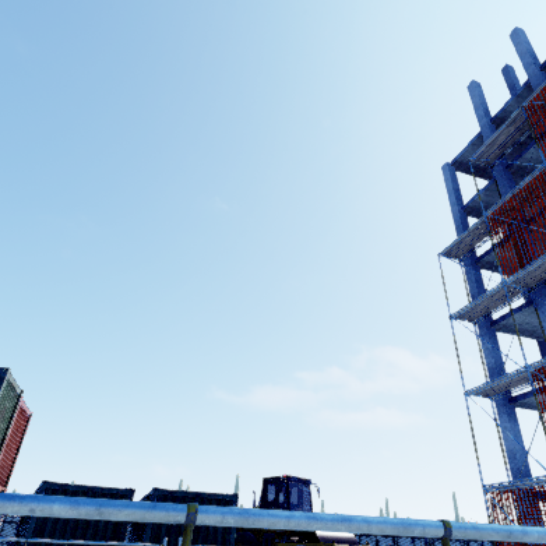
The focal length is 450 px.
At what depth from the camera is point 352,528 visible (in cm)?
106

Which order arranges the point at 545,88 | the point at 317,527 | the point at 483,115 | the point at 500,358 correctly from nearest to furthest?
the point at 317,527
the point at 545,88
the point at 500,358
the point at 483,115

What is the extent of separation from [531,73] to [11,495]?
29.5 meters

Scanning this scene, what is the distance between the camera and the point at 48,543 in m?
12.2

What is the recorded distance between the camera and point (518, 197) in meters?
20.4

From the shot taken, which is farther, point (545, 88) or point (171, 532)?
point (545, 88)

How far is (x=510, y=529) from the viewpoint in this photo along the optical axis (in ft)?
3.82

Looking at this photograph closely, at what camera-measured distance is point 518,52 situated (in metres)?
24.8

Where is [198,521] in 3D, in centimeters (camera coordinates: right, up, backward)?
(-15, -51, -98)

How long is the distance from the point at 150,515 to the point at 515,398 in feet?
80.3

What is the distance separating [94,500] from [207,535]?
13853 mm

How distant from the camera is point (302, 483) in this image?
59.5ft

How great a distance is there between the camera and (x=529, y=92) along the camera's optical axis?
80.7 feet

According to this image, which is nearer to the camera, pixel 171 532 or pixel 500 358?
pixel 171 532

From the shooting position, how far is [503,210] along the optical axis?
21.3 metres

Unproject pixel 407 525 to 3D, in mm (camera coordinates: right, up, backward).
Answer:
(319, -586, -1092)

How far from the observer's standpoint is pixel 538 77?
75.5 ft

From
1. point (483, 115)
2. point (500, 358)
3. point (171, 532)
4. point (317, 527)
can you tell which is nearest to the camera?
point (317, 527)

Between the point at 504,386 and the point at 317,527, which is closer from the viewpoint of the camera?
the point at 317,527

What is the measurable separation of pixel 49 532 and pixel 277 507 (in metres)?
8.09

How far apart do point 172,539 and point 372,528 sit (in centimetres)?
1359

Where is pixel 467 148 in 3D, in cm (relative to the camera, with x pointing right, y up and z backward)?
(1293, 837, -2855)

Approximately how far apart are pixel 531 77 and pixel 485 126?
3.76 metres
